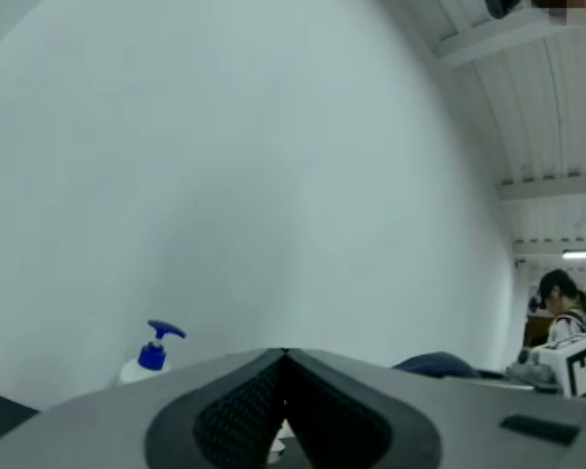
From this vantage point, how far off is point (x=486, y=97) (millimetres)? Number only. 1541
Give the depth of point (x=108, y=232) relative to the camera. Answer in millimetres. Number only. 298
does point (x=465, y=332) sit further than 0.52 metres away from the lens Yes.
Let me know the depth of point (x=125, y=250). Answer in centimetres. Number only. 31.1
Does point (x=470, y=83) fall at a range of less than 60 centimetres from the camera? No.
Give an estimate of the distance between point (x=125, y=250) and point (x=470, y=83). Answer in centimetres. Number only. 238.9
